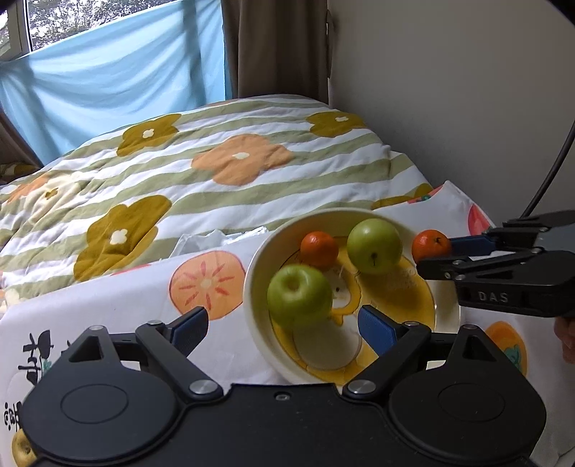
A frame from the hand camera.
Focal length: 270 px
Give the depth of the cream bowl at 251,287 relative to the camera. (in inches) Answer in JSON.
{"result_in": 8.6}
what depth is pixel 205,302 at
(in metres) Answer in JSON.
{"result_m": 0.246}
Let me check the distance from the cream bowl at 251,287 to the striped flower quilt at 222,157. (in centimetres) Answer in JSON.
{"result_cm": 62.2}
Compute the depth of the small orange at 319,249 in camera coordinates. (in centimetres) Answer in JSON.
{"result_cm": 24.9}
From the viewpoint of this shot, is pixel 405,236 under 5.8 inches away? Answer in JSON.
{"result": false}
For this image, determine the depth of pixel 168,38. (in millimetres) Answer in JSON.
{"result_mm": 929}
